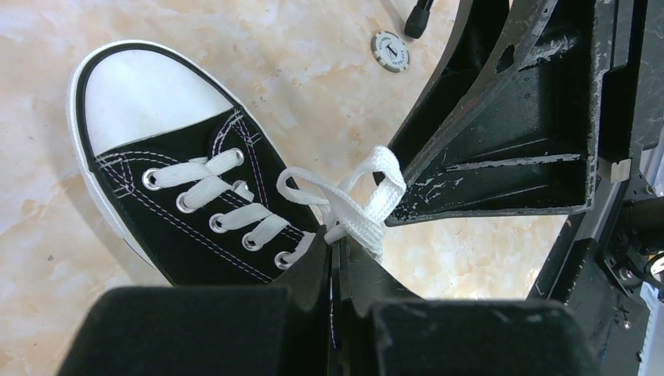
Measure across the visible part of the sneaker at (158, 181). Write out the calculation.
Real span ≈ 8.7 cm
Edges: (105, 217), (254, 118)
Apparent span = √((254 - 105)² + (217 - 118)²) = 179 px
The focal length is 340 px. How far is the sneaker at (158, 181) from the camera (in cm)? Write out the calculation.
Distance = focal length · real span / apparent span = 340 · 8.7 / 179 = 16.5 cm
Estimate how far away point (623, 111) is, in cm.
11.6
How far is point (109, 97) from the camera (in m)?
0.15
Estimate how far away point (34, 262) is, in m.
0.15
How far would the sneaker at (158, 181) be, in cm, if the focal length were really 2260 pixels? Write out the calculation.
Distance = focal length · real span / apparent span = 2260 · 8.7 / 179 = 109.8 cm
